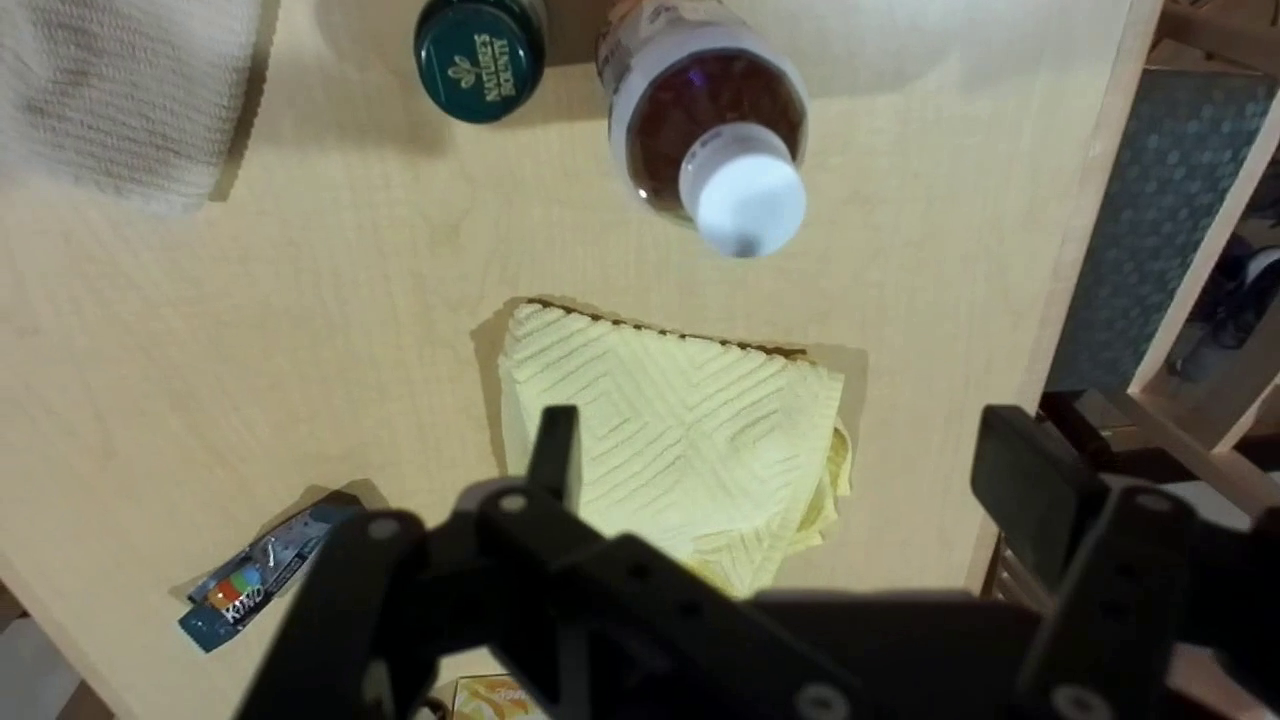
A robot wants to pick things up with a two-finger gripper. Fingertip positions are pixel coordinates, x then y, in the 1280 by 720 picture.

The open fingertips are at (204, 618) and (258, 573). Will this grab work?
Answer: No

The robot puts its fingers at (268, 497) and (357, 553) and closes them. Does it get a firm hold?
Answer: No

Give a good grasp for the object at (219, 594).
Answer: [[182, 589], [306, 570]]

